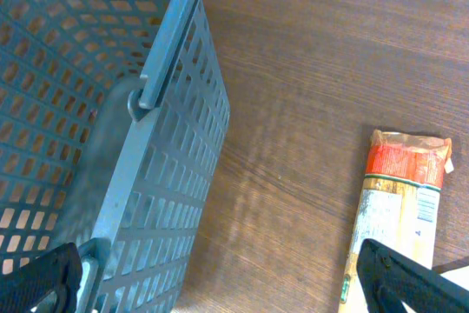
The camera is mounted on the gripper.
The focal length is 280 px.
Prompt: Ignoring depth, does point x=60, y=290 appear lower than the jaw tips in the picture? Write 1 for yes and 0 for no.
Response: 1

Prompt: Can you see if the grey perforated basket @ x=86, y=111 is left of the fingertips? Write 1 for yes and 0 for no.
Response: 1

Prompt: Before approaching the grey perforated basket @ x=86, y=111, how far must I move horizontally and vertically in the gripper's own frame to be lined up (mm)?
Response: left by 223 millimeters; down by 64 millimeters

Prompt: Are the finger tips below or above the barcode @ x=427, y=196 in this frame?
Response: below

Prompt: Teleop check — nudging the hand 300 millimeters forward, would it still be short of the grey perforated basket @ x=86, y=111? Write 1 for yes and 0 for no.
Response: 1

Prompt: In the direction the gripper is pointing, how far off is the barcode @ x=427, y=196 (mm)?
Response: around 206 millimeters

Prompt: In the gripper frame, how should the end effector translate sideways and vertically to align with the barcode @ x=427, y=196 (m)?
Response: right by 0.244 meters; down by 0.114 meters

